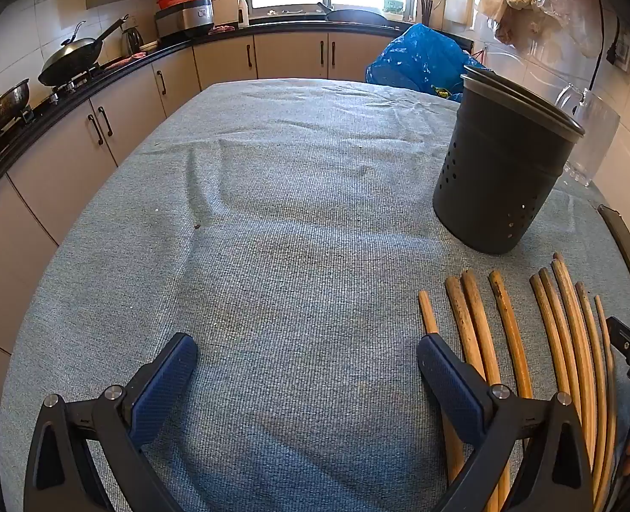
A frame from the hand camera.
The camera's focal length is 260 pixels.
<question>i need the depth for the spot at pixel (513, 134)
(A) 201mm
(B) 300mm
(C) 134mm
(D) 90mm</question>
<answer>D</answer>
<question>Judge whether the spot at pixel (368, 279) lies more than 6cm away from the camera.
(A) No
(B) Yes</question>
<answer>B</answer>
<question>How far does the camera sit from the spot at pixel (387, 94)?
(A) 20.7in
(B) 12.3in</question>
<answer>B</answer>
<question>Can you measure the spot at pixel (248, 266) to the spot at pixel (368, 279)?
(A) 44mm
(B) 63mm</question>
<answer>B</answer>
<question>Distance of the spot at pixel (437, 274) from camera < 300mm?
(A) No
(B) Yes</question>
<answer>B</answer>
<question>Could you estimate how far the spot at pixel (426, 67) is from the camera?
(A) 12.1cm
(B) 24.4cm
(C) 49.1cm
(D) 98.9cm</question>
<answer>C</answer>
